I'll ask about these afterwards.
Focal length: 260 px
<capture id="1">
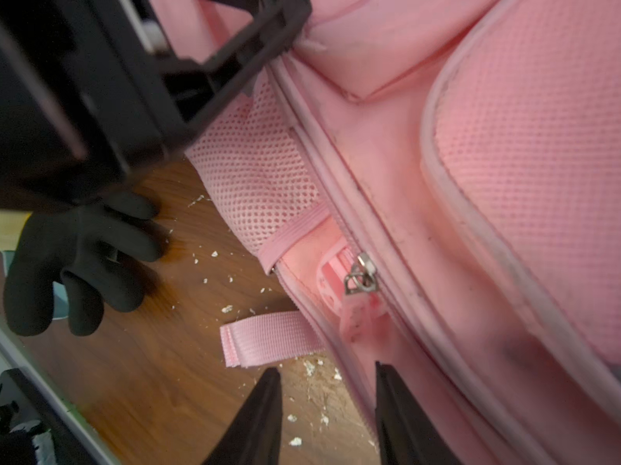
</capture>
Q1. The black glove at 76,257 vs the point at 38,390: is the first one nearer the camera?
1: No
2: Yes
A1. 2

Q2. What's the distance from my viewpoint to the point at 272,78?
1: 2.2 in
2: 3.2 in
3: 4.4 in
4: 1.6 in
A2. 3

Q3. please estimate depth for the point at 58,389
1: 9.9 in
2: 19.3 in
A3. 1

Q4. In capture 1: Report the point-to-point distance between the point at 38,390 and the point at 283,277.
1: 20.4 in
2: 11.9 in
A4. 2

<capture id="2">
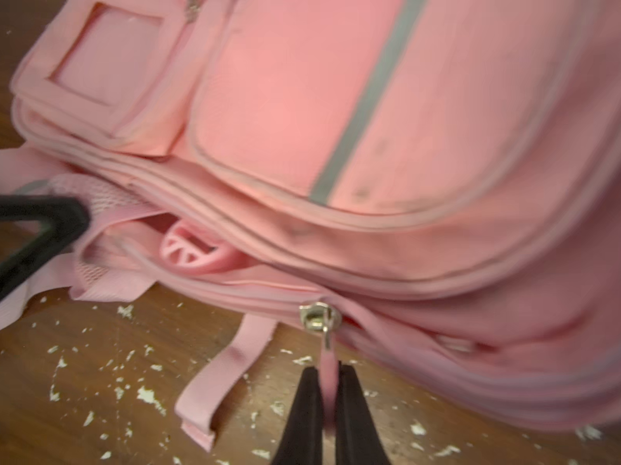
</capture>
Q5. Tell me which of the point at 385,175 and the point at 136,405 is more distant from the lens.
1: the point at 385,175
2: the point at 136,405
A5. 2

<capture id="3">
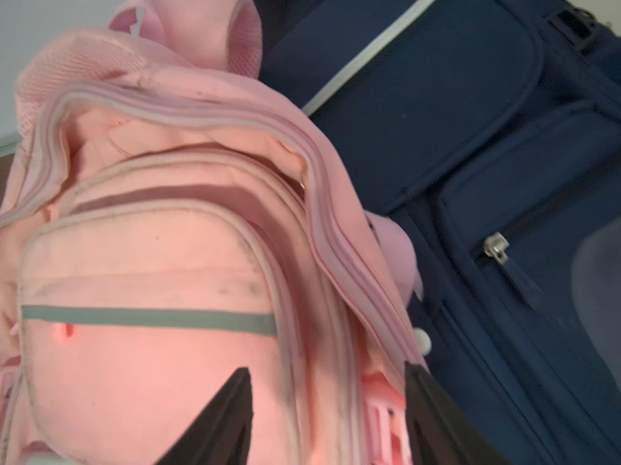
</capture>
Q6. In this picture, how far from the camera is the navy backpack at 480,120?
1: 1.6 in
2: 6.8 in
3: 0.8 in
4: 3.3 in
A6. 2

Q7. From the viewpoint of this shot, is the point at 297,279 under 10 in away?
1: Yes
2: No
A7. 1

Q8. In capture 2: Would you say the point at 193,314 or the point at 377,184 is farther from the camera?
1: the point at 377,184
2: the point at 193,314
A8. 2

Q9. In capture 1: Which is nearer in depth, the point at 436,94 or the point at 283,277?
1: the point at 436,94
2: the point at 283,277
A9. 1

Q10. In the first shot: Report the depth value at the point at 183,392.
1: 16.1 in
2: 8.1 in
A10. 2

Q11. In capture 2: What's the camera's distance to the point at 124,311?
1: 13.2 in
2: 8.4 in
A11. 2

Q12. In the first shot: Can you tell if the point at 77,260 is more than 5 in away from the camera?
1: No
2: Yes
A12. 2

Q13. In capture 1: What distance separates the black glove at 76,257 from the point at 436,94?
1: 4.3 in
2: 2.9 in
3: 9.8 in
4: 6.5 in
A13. 3

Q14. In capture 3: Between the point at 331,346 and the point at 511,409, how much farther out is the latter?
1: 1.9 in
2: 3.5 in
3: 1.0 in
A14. 3

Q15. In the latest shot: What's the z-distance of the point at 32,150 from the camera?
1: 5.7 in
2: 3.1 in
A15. 1

